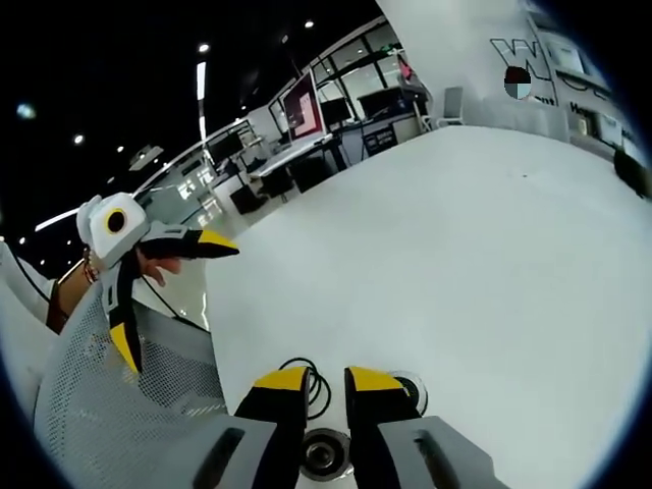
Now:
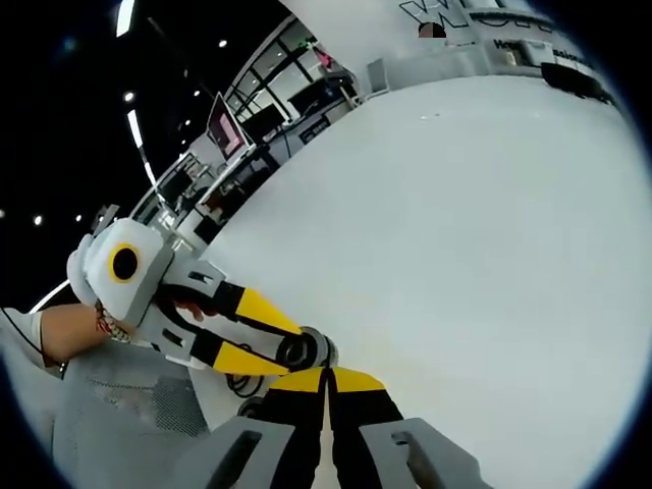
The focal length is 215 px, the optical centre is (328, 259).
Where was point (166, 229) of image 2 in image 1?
[202, 186]
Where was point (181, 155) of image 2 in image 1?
[238, 119]
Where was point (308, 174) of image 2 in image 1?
[386, 188]
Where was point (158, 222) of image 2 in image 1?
[196, 176]
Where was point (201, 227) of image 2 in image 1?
[238, 194]
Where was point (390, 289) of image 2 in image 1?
[477, 349]
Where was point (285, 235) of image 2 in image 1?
[363, 250]
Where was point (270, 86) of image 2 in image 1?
[343, 79]
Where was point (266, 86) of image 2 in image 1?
[339, 77]
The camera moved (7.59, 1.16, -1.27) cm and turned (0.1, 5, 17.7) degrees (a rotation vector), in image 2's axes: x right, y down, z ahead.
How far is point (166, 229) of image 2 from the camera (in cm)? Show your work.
In image 1: (202, 186)
Lens distortion: too large to triangulate
Depth by eye ≈ 352.8 cm
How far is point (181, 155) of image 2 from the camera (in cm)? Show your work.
In image 1: (238, 119)
Lens distortion: too large to triangulate
Depth by eye ≈ 343.7 cm
